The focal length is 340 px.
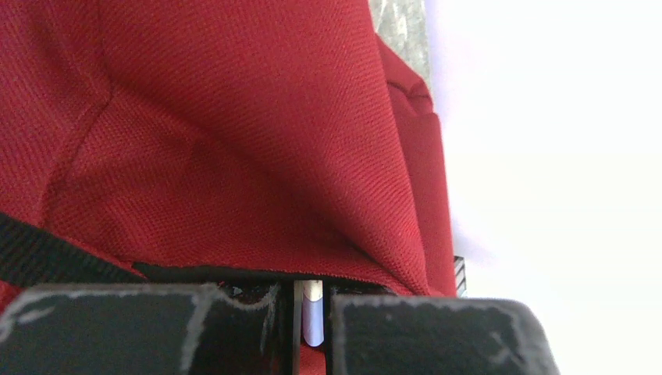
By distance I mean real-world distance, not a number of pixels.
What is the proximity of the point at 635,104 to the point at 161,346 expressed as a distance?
21.17 inches

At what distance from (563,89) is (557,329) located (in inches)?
15.39

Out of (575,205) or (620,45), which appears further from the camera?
(575,205)

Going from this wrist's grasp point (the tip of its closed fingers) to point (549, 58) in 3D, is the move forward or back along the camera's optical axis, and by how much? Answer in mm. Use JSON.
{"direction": "forward", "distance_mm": 283}

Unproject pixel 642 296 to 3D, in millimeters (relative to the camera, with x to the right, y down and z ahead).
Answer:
(432, 148, 461)

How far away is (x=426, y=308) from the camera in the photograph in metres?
0.033

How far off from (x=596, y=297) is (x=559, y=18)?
15.74 inches

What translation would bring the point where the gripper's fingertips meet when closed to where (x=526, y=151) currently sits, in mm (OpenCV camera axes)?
(294, -72, 340)

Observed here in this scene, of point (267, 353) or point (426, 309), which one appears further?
point (267, 353)

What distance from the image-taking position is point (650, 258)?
1.442ft

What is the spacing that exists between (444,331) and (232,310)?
2.3 cm

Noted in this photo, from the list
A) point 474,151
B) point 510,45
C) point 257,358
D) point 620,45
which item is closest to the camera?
point 257,358

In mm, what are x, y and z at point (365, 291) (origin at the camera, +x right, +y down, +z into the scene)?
(8, 23, 76)

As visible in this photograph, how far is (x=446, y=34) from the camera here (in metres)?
0.502

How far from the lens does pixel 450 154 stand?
56.8cm

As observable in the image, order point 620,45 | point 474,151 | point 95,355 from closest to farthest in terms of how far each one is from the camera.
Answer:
point 95,355 < point 620,45 < point 474,151

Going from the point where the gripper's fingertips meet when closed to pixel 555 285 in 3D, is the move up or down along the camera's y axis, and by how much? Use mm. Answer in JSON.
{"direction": "down", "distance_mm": 136}

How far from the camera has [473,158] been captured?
54.4cm

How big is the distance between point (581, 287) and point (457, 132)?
0.303 metres

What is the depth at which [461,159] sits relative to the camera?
0.558m

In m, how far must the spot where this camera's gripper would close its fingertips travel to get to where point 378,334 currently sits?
0.118

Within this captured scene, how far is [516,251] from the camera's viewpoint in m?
0.555

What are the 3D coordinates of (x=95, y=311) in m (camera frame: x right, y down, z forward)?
(-0.023, 0.012, 0.033)

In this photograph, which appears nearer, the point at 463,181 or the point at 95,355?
the point at 95,355

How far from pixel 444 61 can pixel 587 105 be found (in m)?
0.199

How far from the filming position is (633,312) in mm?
475

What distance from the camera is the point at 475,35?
477 millimetres
